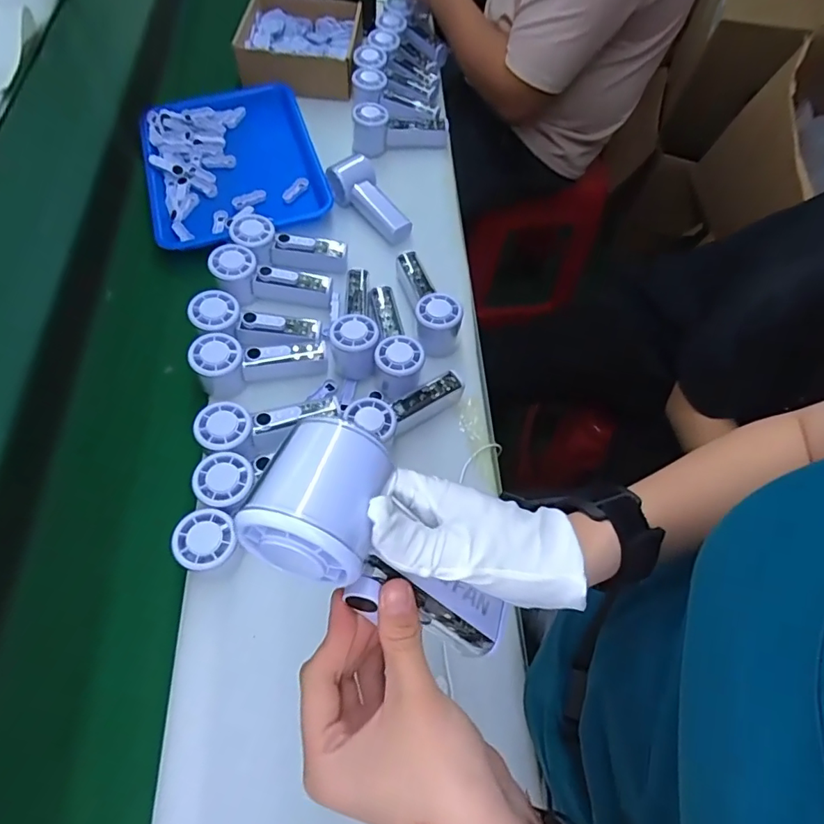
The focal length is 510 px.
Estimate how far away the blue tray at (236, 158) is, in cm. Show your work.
Endpoints: (146, 185), (315, 148)
Actual span ≈ 26.8 cm
Span in the image = √((315 − 146)² + (185 − 148)²) = 173 px
Depth = focal length × actual span ÷ span in the image = 510 × 26.8 ÷ 173 = 79.0 cm
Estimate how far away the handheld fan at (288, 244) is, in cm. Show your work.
Endpoints: (228, 225), (346, 268)
Actual span ≈ 16.8 cm
Span in the image = √((346 − 228)² + (268 − 225)²) = 126 px
Depth = focal length × actual span ÷ span in the image = 510 × 16.8 ÷ 126 = 68.0 cm
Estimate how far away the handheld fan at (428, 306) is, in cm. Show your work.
Endpoints: (412, 251), (449, 355)
Actual span ≈ 14.4 cm
Span in the image = √((449 − 412)² + (355 − 251)²) = 110 px
Depth = focal length × actual span ÷ span in the image = 510 × 14.4 ÷ 110 = 66.8 cm
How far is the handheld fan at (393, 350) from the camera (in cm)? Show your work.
Endpoints: (379, 287), (406, 394)
Actual span ≈ 13.7 cm
Span in the image = √((406 − 379)² + (394 − 287)²) = 110 px
Depth = focal length × actual span ÷ span in the image = 510 × 13.7 ÷ 110 = 63.5 cm
